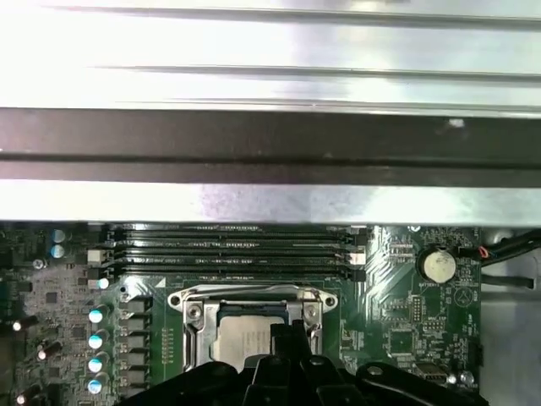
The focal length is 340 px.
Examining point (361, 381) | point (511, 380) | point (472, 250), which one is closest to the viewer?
point (361, 381)

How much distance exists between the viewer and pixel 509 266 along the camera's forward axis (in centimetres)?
22.7

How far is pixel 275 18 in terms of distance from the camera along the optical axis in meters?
0.22

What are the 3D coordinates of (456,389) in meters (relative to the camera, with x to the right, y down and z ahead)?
(0.118, 0.115, 0.209)

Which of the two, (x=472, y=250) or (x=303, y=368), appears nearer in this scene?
(x=303, y=368)

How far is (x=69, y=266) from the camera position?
20.0cm

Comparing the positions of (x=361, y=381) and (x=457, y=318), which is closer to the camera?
(x=361, y=381)

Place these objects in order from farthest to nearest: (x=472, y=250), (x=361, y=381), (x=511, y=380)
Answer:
(x=511, y=380)
(x=472, y=250)
(x=361, y=381)

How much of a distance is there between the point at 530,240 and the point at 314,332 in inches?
6.07

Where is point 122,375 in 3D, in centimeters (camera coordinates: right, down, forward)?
(-8.8, 10.2, 20.1)

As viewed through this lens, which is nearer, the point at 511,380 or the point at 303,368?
the point at 303,368

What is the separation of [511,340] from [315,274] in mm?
146

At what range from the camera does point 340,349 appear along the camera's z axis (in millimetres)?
206

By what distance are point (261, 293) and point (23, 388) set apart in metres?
0.15

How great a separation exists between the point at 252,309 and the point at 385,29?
20.4 cm

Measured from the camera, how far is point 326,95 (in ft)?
0.74

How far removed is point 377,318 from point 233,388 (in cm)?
12.9

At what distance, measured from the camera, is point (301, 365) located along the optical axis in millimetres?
113

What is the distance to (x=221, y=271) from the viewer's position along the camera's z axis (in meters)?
0.20

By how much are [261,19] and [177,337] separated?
0.693 ft

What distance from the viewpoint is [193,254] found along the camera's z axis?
0.20 m

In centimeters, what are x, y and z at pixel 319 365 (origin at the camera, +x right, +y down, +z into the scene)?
(1.7, 5.3, 11.1)

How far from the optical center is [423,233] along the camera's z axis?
20.8 centimetres
